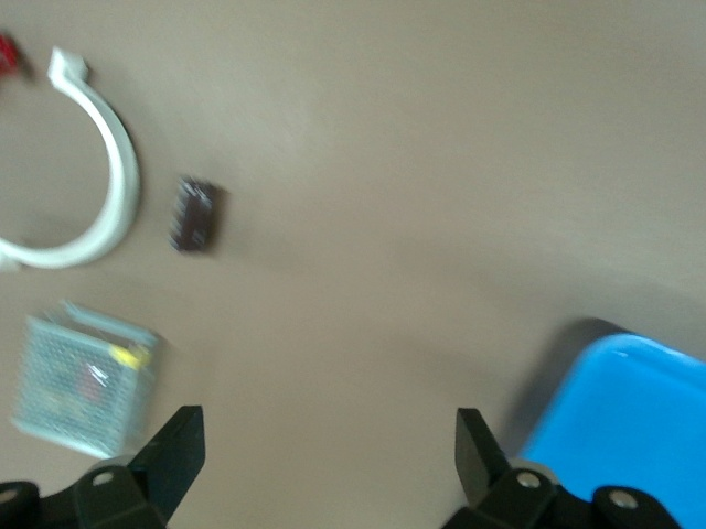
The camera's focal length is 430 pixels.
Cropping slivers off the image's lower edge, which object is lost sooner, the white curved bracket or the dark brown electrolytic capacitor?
The dark brown electrolytic capacitor

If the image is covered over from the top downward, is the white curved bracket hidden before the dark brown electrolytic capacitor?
Yes

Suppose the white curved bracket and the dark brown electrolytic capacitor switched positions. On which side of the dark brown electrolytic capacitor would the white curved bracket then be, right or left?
Right

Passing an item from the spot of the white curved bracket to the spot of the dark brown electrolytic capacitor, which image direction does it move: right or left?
Right

